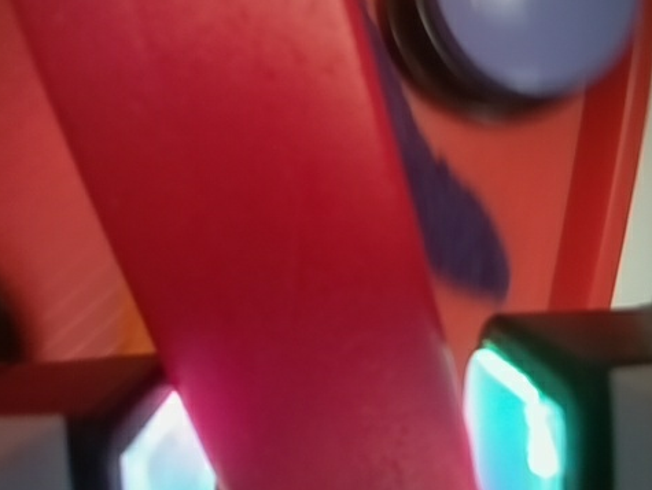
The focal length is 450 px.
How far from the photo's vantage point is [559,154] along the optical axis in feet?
0.542

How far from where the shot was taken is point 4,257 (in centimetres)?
15.6

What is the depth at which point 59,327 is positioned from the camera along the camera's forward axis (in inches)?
6.40

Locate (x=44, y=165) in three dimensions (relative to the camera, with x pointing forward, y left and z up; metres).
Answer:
(0.151, 0.096, 0.027)

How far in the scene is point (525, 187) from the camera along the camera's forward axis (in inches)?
6.56

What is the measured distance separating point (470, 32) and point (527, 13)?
18 mm

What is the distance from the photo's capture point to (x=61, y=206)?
154mm

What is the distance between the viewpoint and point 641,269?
0.592 ft

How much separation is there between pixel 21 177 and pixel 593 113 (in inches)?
8.08

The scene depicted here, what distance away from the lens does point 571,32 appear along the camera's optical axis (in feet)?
0.409

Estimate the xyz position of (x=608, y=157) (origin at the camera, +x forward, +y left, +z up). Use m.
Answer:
(0.157, -0.103, 0.032)

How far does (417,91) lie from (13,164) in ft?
0.463

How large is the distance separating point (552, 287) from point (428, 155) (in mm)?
75

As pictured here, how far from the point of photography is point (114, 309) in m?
0.162

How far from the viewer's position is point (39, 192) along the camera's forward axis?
0.153 meters

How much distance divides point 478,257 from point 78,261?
0.476 feet

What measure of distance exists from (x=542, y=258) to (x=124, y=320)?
0.520 feet

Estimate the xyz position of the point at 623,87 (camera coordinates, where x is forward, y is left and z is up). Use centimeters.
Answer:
(15.0, -10.5, 5.5)
